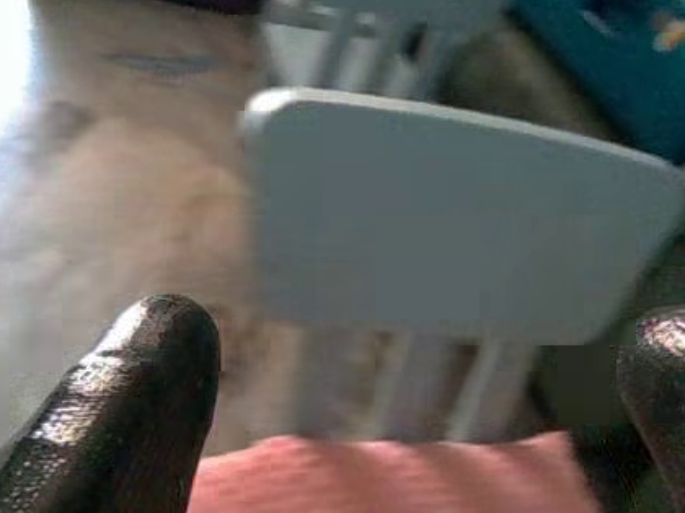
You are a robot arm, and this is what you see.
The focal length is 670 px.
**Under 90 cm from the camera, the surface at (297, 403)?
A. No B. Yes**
B

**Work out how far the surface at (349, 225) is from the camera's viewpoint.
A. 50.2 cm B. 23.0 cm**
A

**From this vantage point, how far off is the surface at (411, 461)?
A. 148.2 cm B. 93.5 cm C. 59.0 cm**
C

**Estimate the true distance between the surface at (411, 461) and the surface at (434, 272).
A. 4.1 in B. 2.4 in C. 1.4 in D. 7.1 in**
D

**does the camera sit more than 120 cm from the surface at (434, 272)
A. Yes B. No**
B

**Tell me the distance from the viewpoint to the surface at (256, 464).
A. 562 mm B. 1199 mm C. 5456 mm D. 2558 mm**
A

